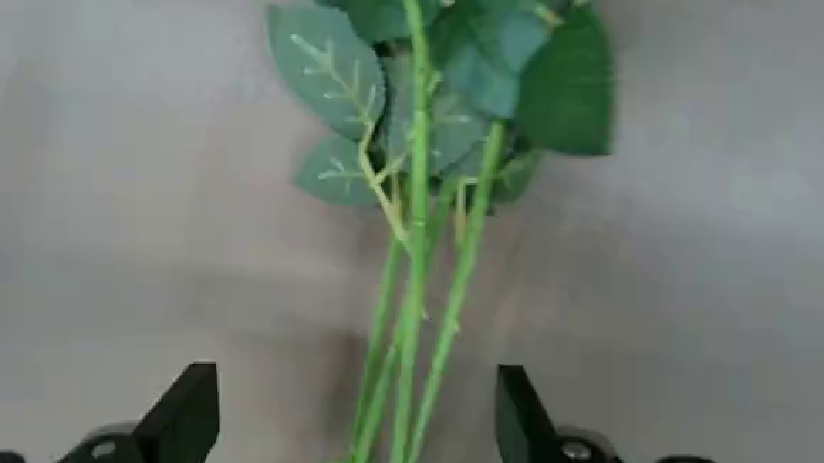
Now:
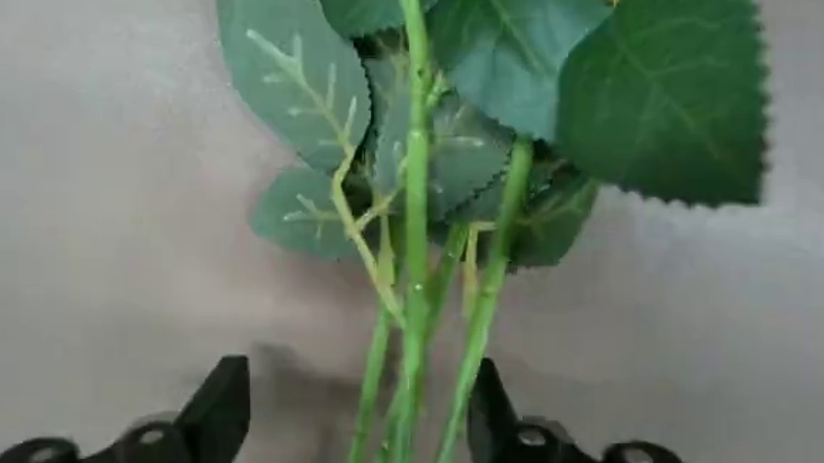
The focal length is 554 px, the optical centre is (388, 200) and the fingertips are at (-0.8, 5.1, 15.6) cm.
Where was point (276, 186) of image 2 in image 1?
[314, 152]
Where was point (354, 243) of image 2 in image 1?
[375, 192]
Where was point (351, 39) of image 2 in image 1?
[371, 43]
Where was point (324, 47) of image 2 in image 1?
[350, 48]
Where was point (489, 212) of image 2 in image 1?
[473, 170]
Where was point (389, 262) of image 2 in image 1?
[399, 207]
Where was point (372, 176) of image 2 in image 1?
[387, 144]
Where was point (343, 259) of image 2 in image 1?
[362, 209]
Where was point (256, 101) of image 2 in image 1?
[298, 88]
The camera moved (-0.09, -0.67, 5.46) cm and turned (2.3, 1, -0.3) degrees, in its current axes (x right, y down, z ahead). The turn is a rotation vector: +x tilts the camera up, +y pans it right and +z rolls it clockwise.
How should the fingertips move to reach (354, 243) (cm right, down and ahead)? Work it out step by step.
Same point in image 1: (375, 192)
Lens distortion: small
With the camera's turn undone = (375, 192) rotated by (-2.3, -1, 0.3) degrees = (365, 214)
Parallax in y = 214 - 243 = -29 px
Pixels from centre = 214 - 200 = 14 px
Depth = (focal length * move down - pixels from centre * move ahead) / parallax = (554 * (-0.67) - 14 * 5.46) / (-29) = (-371.18 - 76.44) / (-29) = -447.62 / (-29) = 15.4 cm
Right of the camera = (x - centre x) * depth / focal length = (354 - 388) * 15.4 / 554 = -0.9 cm
Down from the camera = (y - centre y) * depth / focal length = (243 - 200) * 15.4 / 554 = 1.2 cm
From the fingertips = (right, down, depth) - fingertips = (-0.9, 1.2, 15.4) - (-0.8, 5.1, 15.6) = (-0.1, -3.9, -0.2) cm
Between the fingers? no
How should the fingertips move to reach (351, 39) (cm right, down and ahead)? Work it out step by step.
Same point in image 1: (371, 43)
Lens distortion: small
With the camera's turn undone = (371, 43) rotated by (-2.3, -1, 0.3) degrees = (362, 67)
Parallax in y = 67 - 39 = 28 px
Pixels from centre = 67 - 200 = -133 px
Depth = (focal length * move down - pixels from centre * move ahead) / parallax = (554 * (-0.67) - (-133) * 5.46) / 28 = (-371.18 - (-726.18)) / 28 = 355 / 28 = 12.7 cm
Right of the camera = (x - centre x) * depth / focal length = (351 - 388) * 12.7 / 554 = -0.8 cm
Down from the camera = (y - centre y) * depth / focal length = (39 - 200) * 12.7 / 554 = -3.7 cm
From the fingertips = (right, down, depth) - fingertips = (-0.8, -3.7, 12.7) - (-0.8, 5.1, 15.6) = (0.0, -8.8, -2.9) cm
Between the fingers? no
